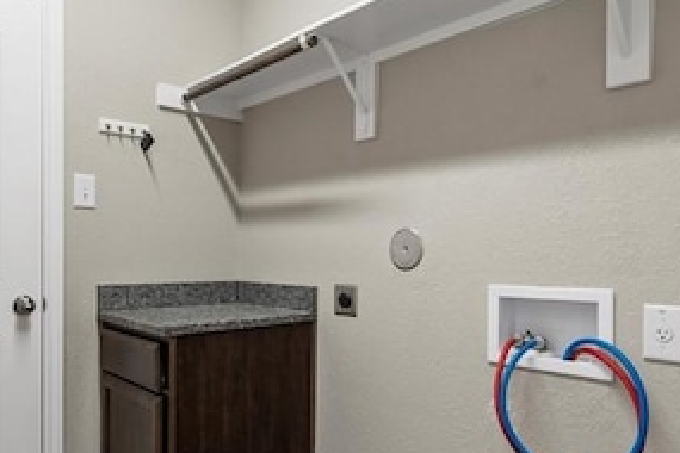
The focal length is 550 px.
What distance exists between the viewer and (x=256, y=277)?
2.21 m

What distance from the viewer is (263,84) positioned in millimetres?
2118

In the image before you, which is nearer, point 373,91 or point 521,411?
point 521,411

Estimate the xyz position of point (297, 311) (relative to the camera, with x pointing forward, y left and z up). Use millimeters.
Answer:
(1948, 165, -312)

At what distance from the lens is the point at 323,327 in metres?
1.90

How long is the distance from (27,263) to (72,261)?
0.15m

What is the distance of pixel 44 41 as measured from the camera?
5.92 ft

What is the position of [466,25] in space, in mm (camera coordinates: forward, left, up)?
(1544, -335, 543)

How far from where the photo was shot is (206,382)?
5.25ft

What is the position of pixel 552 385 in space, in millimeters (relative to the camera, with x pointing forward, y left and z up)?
(1316, -499, -384)

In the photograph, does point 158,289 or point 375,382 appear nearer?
point 375,382

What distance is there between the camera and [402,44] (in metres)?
1.70

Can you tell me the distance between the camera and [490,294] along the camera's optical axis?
144cm

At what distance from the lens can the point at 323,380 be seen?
1888mm

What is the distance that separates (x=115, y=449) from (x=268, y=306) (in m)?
0.73

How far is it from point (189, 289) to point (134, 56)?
2.97 ft

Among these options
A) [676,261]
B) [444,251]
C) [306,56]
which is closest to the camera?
[676,261]

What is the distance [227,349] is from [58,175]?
2.71ft

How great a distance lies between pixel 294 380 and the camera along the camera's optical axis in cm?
184

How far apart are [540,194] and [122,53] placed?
5.03ft

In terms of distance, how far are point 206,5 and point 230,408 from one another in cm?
160

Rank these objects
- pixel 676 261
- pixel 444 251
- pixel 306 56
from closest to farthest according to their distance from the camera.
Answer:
pixel 676 261 → pixel 444 251 → pixel 306 56

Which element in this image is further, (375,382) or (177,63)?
(177,63)
